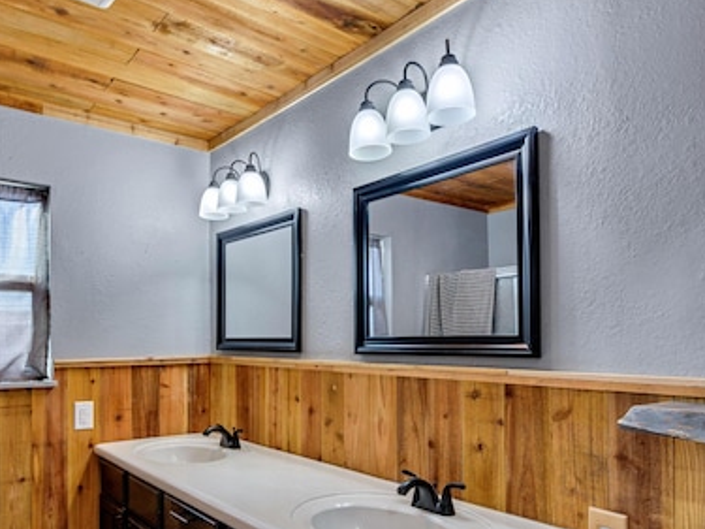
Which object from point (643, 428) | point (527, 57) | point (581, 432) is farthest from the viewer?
point (527, 57)

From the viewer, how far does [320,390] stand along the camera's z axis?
81.5 inches

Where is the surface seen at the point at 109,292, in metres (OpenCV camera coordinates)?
(-1.13, 0.14, 2.55)

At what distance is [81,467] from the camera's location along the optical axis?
91.4 inches

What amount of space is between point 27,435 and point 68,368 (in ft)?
1.03

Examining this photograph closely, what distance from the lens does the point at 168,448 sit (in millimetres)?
2355

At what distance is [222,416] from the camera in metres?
2.61

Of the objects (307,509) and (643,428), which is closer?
(643,428)

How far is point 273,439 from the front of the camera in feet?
7.47

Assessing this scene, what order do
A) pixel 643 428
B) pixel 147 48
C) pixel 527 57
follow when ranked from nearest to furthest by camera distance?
1. pixel 643 428
2. pixel 527 57
3. pixel 147 48

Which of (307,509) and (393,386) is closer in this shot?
(307,509)

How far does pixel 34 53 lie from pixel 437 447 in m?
1.95

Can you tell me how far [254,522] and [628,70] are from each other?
139 cm

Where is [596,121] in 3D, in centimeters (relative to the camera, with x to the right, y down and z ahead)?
(57, -33, 139)

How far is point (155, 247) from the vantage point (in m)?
2.72

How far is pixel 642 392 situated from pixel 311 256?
1.34 m

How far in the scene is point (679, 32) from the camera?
1270 millimetres

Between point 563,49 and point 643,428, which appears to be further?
point 563,49

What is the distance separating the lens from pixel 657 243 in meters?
1.26

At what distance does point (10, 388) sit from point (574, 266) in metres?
2.14

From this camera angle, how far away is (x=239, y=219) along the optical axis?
270cm

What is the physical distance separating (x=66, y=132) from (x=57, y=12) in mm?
794

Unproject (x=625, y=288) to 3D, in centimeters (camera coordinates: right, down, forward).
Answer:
(61, 6, 130)
